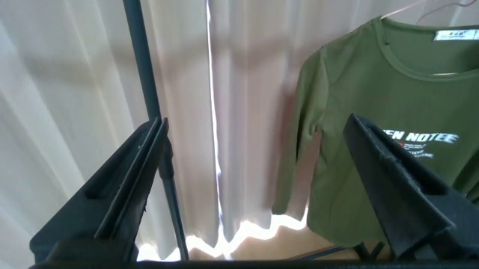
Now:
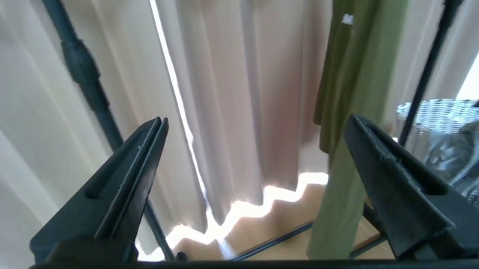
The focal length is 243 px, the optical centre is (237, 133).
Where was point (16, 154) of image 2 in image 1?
[77, 172]
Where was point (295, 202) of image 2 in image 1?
[299, 230]
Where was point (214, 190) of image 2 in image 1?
[230, 214]
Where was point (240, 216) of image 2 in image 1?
[247, 235]
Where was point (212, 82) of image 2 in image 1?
[247, 129]
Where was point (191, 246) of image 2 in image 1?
[201, 256]
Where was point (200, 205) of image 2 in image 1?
[215, 224]
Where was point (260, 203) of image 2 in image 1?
[267, 227]
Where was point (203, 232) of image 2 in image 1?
[213, 246]
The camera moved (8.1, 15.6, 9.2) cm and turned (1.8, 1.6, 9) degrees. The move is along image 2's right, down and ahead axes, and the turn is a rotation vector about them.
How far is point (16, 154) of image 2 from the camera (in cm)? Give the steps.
Match in image 1: (77, 172)
Lens distortion: too large to triangulate
Depth ≈ 58.0 cm
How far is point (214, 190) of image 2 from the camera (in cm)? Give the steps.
Match in image 1: (230, 214)
Lens distortion: small
With the camera's turn undone = (230, 214) rotated by (-1.8, -1.6, -9) degrees = (237, 223)
Disparity in y = 223 - 190 = 33 px
Pixels from centre = 223 - 133 = 90 px
Depth = (focal length × move down - pixels from centre × move ahead) / disparity = (243 × 15.6 - 90 × 9.2) / 33 = (3790.8 - 828) / 33 = 2962.8 / 33 = 89.8 cm
